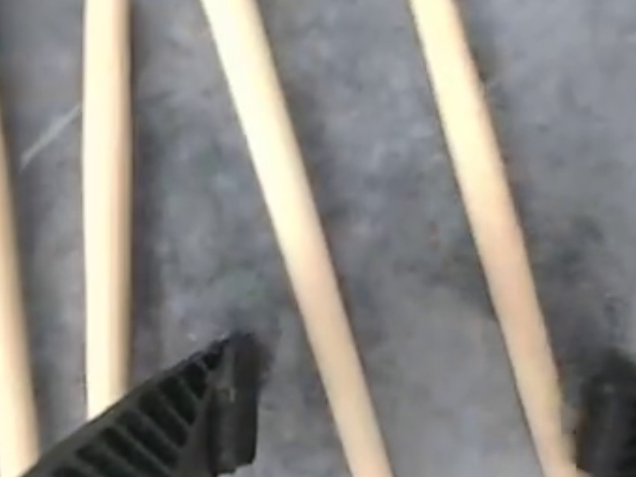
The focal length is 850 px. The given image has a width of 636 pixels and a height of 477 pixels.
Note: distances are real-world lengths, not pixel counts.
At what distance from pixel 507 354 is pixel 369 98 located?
44 millimetres

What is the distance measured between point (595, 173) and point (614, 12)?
20 millimetres

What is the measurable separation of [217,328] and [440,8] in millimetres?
53

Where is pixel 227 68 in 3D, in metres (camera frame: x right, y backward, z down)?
(-0.011, -0.100, -0.020)

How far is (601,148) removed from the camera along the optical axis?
108 mm

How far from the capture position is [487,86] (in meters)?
0.104

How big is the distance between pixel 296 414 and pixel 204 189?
0.039 metres

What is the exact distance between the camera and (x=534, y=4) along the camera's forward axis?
10.0 centimetres

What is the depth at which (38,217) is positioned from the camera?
0.366 feet

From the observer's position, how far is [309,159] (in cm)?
10.8

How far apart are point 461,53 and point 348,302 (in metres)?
0.038

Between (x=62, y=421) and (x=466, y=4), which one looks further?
(x=62, y=421)

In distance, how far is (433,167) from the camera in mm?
109

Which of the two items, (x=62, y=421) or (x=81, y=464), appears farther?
(x=62, y=421)

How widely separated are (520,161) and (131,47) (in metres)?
0.051

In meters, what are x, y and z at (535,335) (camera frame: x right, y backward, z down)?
(0.030, -0.120, 0.014)

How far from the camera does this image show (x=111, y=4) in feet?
0.319

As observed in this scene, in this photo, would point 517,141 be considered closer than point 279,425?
Yes

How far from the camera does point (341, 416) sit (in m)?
0.124

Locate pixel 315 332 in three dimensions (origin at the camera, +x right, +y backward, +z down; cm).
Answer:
(0.0, -11.7, 1.3)

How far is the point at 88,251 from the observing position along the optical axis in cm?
11.1
